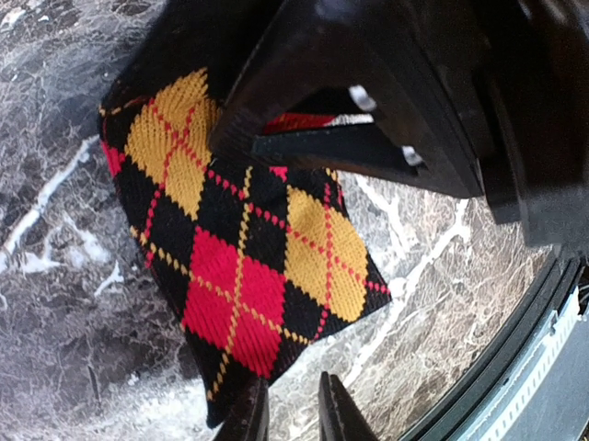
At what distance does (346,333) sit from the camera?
5.98 inches

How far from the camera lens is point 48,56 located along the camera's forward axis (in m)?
0.107

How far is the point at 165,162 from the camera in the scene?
115 millimetres

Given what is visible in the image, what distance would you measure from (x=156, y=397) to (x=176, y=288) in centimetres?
5.8

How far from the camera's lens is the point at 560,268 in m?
0.237

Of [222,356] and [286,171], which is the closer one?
[222,356]

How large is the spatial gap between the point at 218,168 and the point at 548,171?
4.49 inches

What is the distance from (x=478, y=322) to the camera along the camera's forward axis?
18.7 cm

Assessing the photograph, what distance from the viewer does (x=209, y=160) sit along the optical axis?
0.402 ft

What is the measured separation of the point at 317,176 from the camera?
0.456ft

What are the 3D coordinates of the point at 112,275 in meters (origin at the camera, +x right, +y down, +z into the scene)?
(-0.073, 0.022, 0.118)

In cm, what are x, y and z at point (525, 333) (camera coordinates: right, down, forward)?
(20.9, 9.9, 21.0)

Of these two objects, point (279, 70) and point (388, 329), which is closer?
point (279, 70)

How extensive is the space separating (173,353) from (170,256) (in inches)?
1.83

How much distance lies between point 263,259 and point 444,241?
4.54 inches

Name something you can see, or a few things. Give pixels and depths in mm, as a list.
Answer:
- argyle sock (249, 258): 125 mm

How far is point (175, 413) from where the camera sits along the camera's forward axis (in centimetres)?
12.3

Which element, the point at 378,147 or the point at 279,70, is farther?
the point at 378,147
